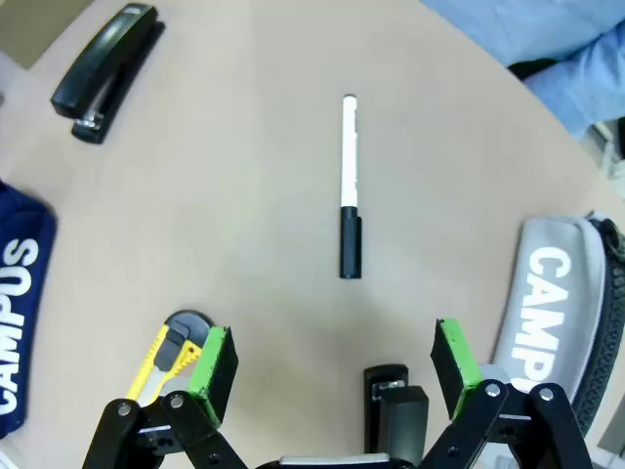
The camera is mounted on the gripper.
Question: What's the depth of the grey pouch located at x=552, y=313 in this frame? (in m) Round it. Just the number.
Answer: 0.23

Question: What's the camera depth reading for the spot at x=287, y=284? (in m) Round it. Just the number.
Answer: 0.24

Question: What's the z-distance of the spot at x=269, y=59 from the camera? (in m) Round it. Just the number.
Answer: 0.26

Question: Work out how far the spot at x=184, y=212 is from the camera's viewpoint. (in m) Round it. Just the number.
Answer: 0.24

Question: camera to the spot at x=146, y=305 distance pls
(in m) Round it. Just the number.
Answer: 0.23

